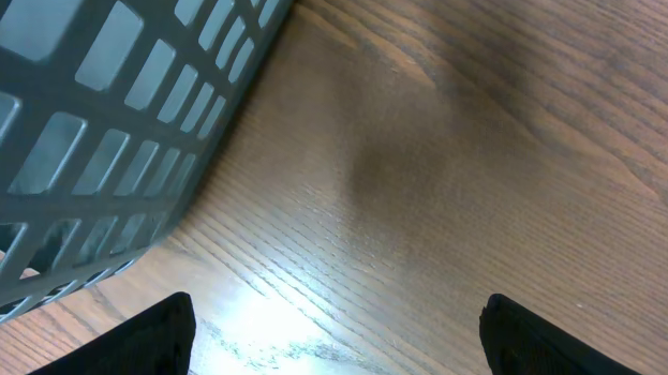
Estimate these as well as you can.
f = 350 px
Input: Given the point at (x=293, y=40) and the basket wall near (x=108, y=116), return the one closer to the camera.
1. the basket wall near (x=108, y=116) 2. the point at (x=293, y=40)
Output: 1
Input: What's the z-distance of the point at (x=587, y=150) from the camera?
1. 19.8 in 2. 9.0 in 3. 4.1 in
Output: 2
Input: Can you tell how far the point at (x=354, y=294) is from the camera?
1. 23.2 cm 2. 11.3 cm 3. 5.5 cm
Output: 1
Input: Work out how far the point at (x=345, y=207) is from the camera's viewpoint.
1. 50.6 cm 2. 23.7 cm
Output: 2
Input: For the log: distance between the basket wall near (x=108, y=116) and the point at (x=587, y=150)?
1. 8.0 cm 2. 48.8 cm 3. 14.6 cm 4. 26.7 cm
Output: 4
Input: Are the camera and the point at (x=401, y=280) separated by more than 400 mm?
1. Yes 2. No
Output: 2
